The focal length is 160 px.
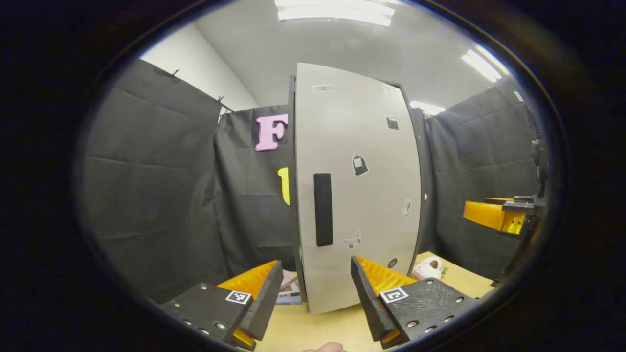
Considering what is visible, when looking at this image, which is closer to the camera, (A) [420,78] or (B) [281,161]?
(B) [281,161]

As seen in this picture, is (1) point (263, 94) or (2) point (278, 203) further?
(1) point (263, 94)

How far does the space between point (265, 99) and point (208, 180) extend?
2.532m

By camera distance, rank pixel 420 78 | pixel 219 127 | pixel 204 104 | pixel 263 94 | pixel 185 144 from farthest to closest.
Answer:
pixel 263 94 → pixel 420 78 → pixel 219 127 → pixel 204 104 → pixel 185 144

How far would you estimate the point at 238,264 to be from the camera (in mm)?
898

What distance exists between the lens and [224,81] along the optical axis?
5.166 ft

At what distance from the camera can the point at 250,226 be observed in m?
0.964

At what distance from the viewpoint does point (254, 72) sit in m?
1.861

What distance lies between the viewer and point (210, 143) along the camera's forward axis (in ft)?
3.281

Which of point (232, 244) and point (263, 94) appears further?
point (263, 94)

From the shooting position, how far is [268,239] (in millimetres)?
958

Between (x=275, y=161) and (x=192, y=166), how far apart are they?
1.955 ft

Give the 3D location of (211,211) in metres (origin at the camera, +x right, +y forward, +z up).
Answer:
(-0.692, 0.898, -0.263)

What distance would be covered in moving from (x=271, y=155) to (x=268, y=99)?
2331 millimetres

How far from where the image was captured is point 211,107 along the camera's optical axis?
0.985 m

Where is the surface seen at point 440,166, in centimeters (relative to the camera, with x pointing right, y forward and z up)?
(103.4, 94.4, 10.9)

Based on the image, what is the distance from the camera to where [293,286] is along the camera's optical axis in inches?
23.10

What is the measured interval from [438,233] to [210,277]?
1.712 meters

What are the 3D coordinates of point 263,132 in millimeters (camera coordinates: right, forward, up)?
(-375, 1122, 406)

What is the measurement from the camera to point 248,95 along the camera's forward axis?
228.9 cm

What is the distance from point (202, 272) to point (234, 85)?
269.4cm

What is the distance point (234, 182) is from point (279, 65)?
212.6 cm

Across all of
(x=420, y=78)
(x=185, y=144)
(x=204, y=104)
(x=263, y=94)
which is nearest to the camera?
(x=185, y=144)
